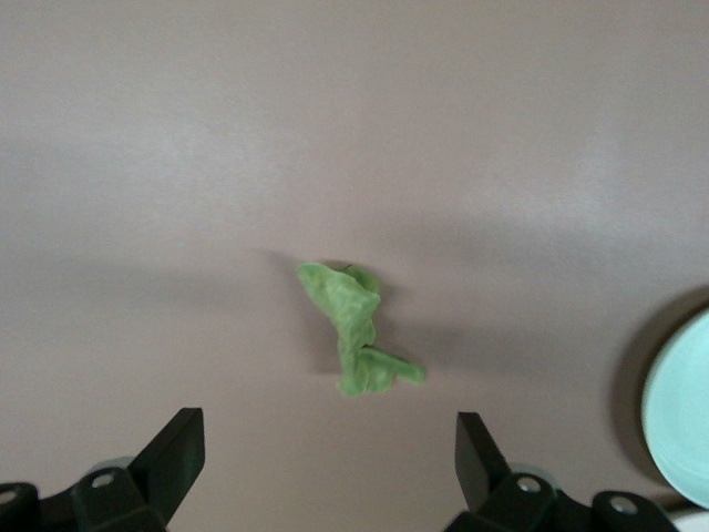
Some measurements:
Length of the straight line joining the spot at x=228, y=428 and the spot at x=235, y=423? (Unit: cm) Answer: About 0.7 centimeters.
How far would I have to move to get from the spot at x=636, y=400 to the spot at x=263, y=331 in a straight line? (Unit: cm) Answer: The distance is about 32.9 centimeters.
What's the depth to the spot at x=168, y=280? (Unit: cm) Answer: It's about 34.1 centimeters away.
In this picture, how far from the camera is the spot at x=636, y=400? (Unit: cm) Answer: About 37.3 centimeters from the camera.
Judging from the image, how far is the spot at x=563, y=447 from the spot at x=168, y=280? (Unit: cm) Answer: About 36.5 centimeters, straight-line.
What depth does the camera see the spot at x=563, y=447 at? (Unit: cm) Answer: Looks like 37.7 centimeters.
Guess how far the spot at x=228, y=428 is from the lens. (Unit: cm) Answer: Close to 36.1 centimeters.
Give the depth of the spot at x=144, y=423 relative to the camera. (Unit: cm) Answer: 35.8 centimeters from the camera.
